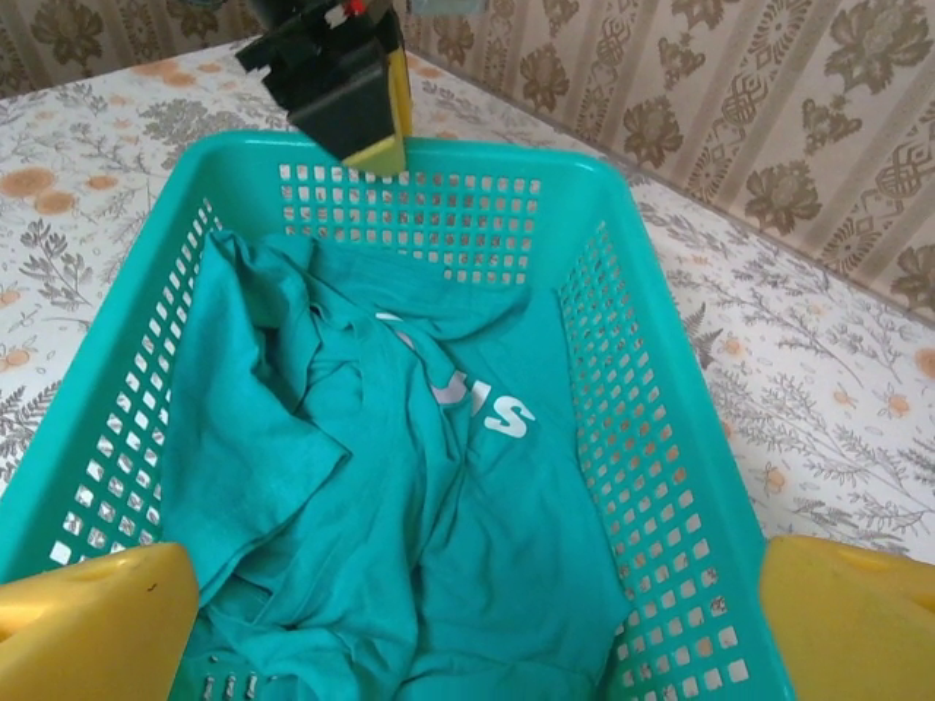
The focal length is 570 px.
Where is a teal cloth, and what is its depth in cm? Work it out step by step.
Location: (377, 504)
Opposite edges: (162, 466), (576, 466)
Apparent span = 576 − 162 = 414 px
Physical span ≈ 21.4 cm
Depth = focal length × physical span / apparent span = 570 × 21.4 / 414 = 29.5 cm
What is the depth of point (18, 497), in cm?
18.6
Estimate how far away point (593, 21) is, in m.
0.556
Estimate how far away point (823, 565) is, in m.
0.079
